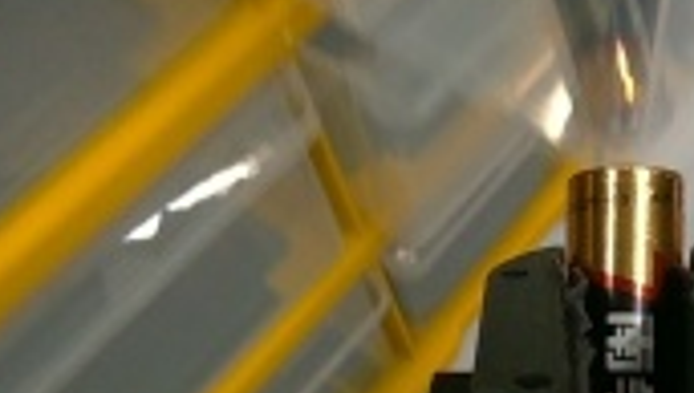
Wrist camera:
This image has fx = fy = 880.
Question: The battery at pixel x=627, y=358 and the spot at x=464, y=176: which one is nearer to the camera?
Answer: The battery at pixel x=627, y=358

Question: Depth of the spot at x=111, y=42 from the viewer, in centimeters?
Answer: 18.5 cm

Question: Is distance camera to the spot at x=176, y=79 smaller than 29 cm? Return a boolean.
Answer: True

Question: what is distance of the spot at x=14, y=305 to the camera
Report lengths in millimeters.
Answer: 189 mm

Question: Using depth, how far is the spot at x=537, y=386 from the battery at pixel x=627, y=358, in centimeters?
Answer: 1.8 cm

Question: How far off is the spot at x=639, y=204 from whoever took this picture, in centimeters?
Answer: 8.9 cm

